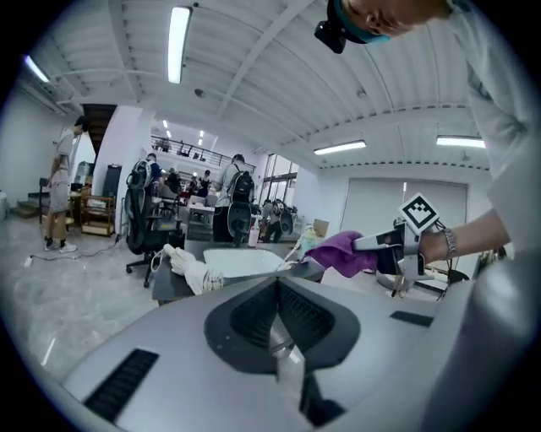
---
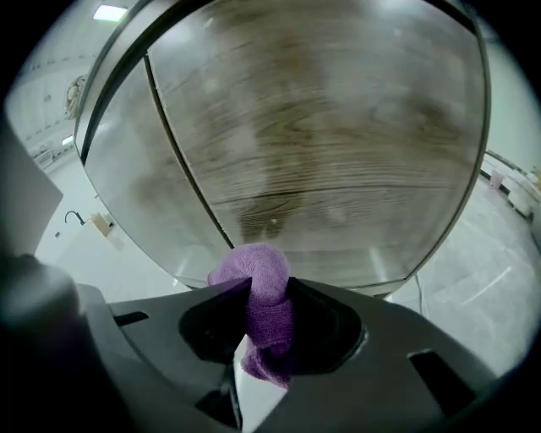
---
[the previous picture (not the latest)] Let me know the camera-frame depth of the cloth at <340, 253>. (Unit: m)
About 0.24 meters.
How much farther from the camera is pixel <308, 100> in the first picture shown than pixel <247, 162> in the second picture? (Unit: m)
1.49 meters.
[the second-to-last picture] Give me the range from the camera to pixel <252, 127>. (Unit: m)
About 2.74 meters.
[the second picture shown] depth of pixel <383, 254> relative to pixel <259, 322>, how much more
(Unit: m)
About 0.09 meters.
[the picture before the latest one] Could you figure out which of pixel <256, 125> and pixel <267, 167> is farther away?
Pixel <267, 167>.
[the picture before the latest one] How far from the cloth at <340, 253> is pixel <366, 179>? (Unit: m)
About 4.26 meters.
